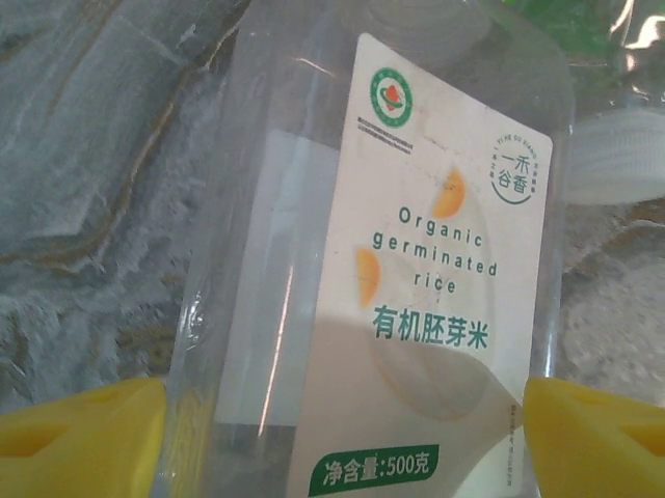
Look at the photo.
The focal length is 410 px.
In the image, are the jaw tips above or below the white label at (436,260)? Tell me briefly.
In the image, the jaw tips are below the white label at (436,260).
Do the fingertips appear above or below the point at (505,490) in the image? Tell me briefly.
The fingertips appear above the point at (505,490) in the image.
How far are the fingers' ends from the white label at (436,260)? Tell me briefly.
Something like 40 mm.
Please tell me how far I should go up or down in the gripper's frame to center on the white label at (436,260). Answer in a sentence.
The gripper should go 27 mm up.
